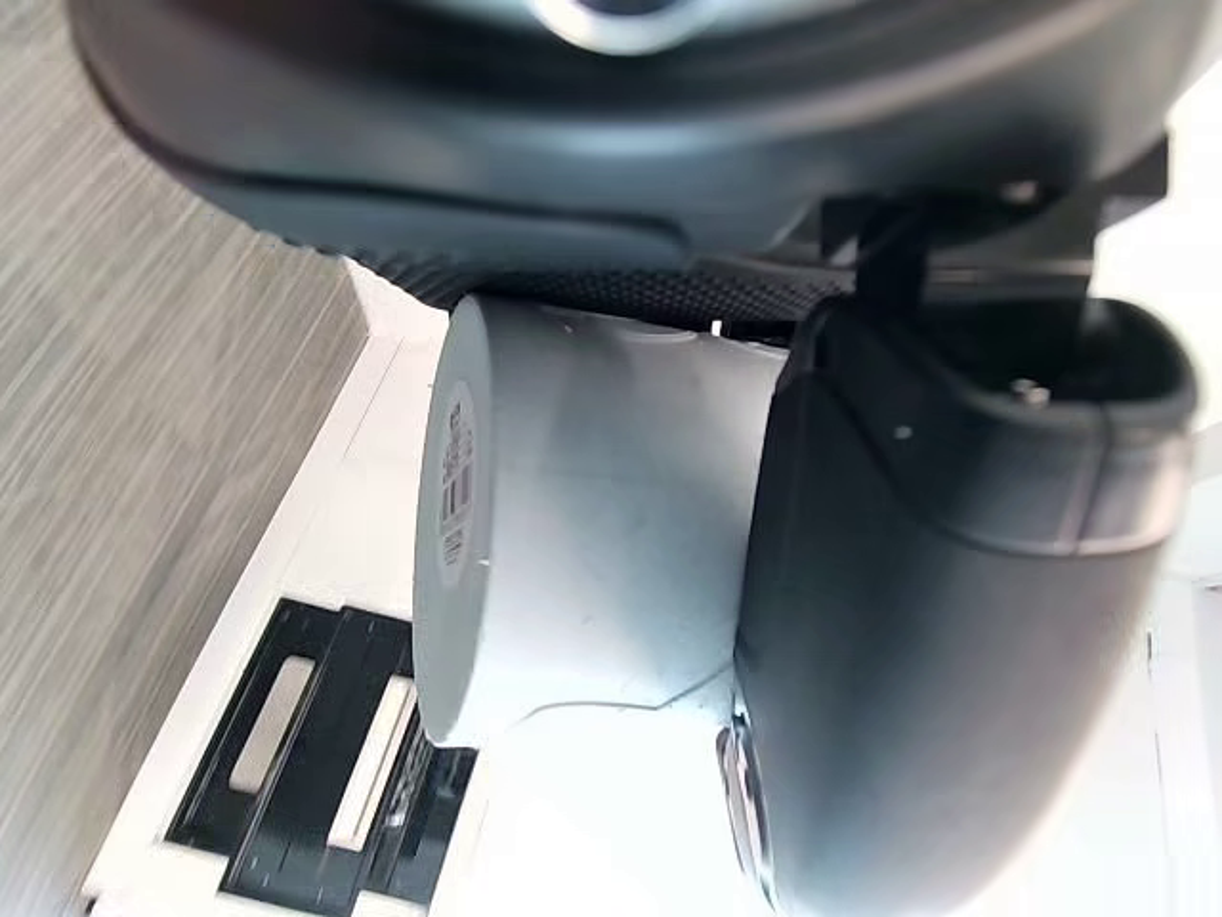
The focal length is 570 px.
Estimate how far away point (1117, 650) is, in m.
0.047
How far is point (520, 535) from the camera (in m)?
0.068
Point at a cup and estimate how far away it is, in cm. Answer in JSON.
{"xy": [573, 537], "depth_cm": 7.0}
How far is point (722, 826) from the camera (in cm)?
7.6
